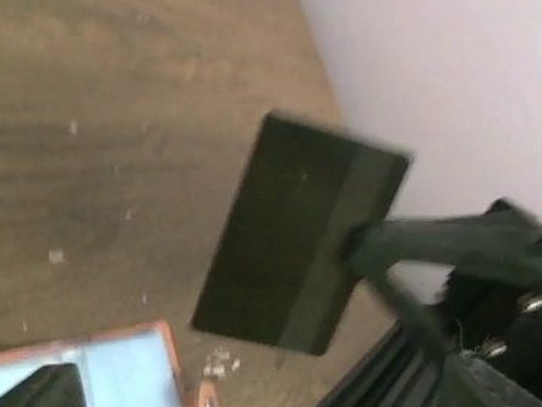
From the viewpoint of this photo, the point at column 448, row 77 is 28 inches away.
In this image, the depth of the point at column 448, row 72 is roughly 28 inches.
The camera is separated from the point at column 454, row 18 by 27 inches.
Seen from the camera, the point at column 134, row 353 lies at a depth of 12 inches.
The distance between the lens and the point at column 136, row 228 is 13 inches.
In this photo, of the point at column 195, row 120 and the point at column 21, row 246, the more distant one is the point at column 195, row 120.
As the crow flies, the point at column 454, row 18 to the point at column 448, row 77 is 3 inches.
